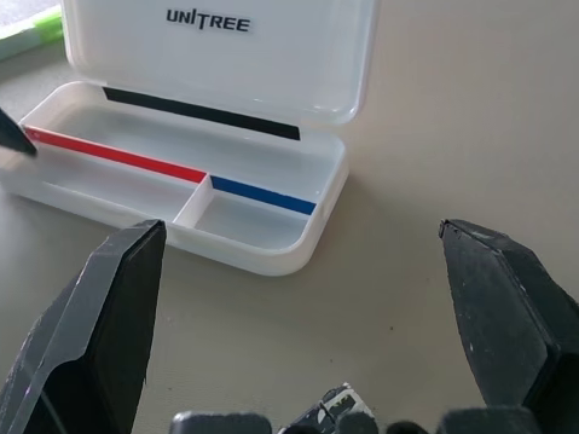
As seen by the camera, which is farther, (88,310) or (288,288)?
(288,288)

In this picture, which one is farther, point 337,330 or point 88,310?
point 337,330

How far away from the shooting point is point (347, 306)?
0.211m

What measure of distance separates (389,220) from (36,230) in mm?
184

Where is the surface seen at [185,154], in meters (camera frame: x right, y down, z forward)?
(-0.062, -0.037, 0.280)

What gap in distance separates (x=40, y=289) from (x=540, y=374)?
21.5 centimetres

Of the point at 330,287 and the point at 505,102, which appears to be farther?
the point at 505,102

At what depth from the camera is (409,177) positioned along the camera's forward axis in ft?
0.847

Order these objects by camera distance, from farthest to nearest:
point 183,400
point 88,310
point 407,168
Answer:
point 407,168 → point 183,400 → point 88,310

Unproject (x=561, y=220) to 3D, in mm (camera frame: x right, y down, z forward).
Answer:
(129, 2, 233)

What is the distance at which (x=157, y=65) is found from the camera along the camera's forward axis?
0.279 m

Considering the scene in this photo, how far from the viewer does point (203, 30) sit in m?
0.261

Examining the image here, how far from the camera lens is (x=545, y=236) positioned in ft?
0.747

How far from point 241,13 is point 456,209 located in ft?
0.494

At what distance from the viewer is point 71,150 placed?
0.282 meters

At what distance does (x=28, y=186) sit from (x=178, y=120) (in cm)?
9.6

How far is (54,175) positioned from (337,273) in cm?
17.4

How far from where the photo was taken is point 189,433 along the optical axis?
6.0 centimetres

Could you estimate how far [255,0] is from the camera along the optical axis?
24.4cm

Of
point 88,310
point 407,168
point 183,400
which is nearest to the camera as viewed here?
point 88,310

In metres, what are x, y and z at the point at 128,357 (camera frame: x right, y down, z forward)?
(-0.032, 0.028, 0.094)

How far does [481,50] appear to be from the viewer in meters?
0.330

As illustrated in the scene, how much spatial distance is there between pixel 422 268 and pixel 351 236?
0.037 metres
